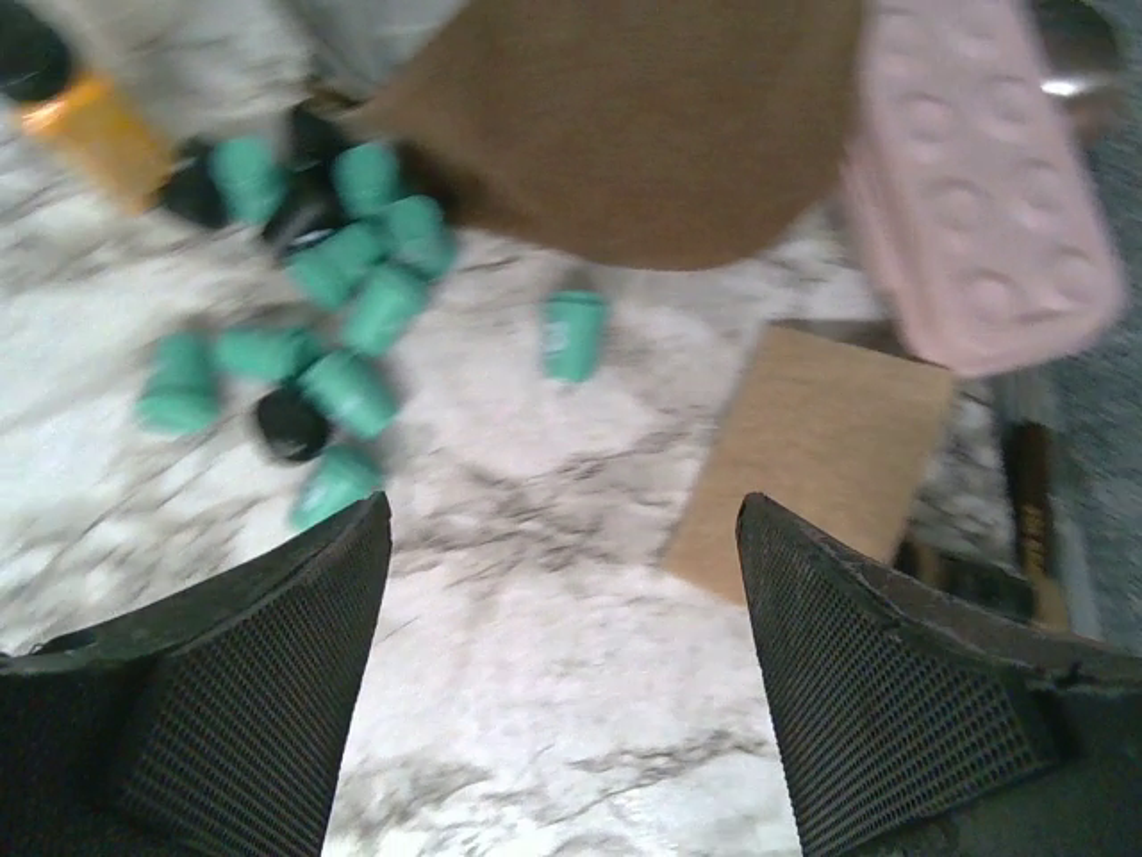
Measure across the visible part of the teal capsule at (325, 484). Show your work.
Actual size ~ 4.0 cm
Edges: (296, 500), (370, 461)
Apparent size = sqrt((370 - 296)**2 + (500 - 461)**2) = 84 px
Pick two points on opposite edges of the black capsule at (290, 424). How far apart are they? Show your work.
Actual size ~ 2.7 cm
Edges: (268, 447), (310, 406)
Apparent size = sqrt((310 - 268)**2 + (447 - 406)**2) = 59 px
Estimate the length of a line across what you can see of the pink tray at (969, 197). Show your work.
Actual size ~ 11.4 cm
Edges: (853, 222), (1069, 141)
Apparent size = sqrt((1069 - 853)**2 + (222 - 141)**2) = 231 px
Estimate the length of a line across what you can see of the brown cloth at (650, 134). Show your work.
Actual size ~ 21.7 cm
Edges: (391, 134), (844, 134)
Apparent size = 844 - 391 = 453 px
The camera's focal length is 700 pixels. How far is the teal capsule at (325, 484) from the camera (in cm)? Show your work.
Depth = focal length * actual size / apparent size = 700 * 4.0 / 84 = 33.3 cm
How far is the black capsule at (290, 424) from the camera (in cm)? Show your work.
Depth = focal length * actual size / apparent size = 700 * 2.7 / 59 = 32.0 cm
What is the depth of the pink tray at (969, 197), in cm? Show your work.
Depth = focal length * actual size / apparent size = 700 * 11.4 / 231 = 34.5 cm
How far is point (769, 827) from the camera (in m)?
0.36
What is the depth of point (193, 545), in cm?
35.4
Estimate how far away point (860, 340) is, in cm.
39.6
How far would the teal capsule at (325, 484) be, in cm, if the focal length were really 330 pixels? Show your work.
Depth = focal length * actual size / apparent size = 330 * 4.0 / 84 = 15.7 cm
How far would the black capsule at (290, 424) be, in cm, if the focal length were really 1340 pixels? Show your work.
Depth = focal length * actual size / apparent size = 1340 * 2.7 / 59 = 61.3 cm
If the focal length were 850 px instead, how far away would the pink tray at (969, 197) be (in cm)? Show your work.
Depth = focal length * actual size / apparent size = 850 * 11.4 / 231 = 41.9 cm
